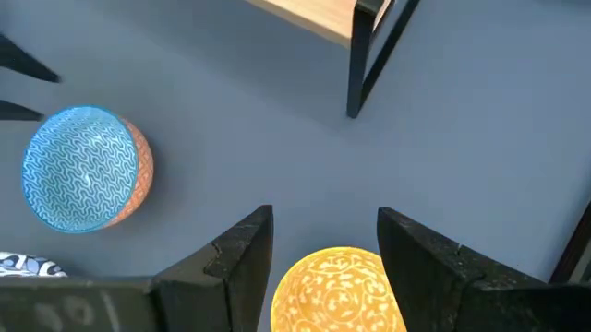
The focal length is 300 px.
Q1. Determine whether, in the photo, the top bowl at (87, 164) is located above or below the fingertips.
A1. above

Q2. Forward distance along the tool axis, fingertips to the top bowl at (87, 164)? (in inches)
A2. 6.7 inches

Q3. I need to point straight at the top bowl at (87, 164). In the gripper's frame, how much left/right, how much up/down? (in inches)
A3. 8.4 inches left; 1.6 inches down

